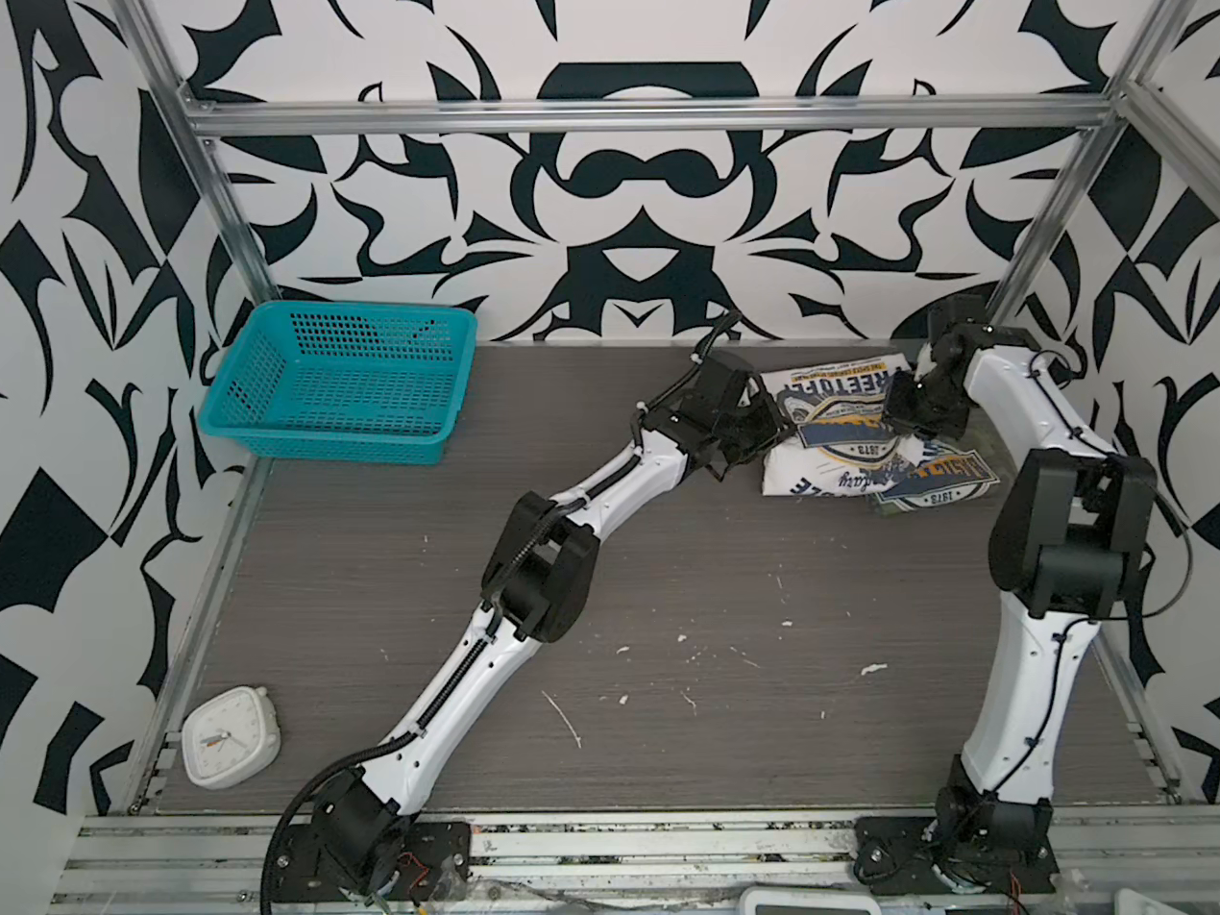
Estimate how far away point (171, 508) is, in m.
0.953
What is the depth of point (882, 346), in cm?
126.3
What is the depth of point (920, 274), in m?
1.182
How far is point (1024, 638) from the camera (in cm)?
61.0
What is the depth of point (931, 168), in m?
1.042
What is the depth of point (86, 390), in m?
0.798
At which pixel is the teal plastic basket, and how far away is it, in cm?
(349, 382), 118.4 cm
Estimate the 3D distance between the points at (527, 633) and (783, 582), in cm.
40.9
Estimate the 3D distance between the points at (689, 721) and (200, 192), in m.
0.964
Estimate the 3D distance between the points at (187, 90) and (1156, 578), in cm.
136.1
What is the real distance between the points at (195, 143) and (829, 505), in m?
0.988
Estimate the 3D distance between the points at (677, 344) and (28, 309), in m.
0.892
